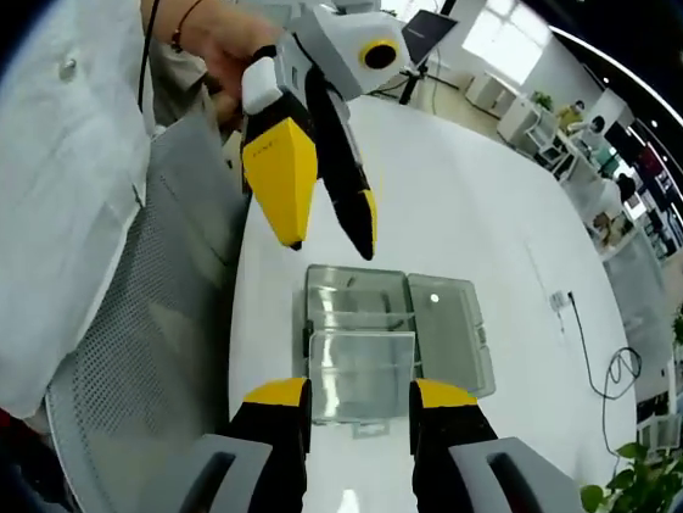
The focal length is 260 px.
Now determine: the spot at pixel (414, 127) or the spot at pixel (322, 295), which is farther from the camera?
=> spot at pixel (414, 127)
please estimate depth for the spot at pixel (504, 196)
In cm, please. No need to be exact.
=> 57
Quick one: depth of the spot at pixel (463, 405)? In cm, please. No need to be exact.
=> 7
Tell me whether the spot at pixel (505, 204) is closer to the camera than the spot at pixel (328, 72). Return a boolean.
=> false
